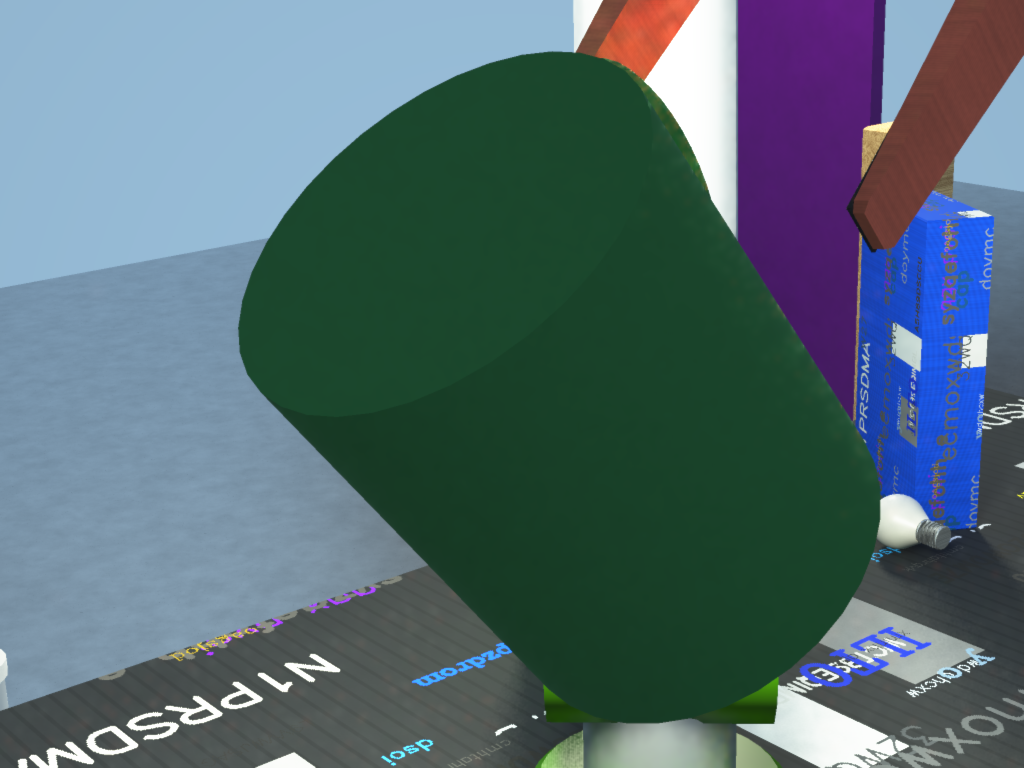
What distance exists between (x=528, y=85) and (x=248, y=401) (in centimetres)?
394.7

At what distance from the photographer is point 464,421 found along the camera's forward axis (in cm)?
23.4

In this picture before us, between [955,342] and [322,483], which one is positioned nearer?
[955,342]

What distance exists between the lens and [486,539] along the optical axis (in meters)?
0.254

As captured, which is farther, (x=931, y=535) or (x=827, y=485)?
(x=931, y=535)

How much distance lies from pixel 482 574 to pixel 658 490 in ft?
0.105

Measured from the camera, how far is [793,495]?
0.267m

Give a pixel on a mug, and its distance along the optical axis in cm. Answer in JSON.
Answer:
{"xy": [568, 387], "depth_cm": 23.4}

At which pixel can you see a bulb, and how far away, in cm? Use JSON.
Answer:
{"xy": [909, 525], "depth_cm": 94.8}

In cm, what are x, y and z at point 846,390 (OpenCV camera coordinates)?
(62.0, 1.2, 318.1)

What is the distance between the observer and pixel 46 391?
4.284 metres

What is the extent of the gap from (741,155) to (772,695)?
272.1cm

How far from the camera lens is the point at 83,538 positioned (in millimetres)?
3358

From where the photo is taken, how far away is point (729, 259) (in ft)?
0.841

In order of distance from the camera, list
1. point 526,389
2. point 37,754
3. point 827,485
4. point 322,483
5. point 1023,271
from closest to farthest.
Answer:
1. point 526,389
2. point 827,485
3. point 37,754
4. point 322,483
5. point 1023,271

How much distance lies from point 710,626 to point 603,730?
38.8 centimetres

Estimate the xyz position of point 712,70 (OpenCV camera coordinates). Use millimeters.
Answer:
(71, -111, 607)

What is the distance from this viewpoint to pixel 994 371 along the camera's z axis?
13.850 feet

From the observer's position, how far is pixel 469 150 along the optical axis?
26.4 cm
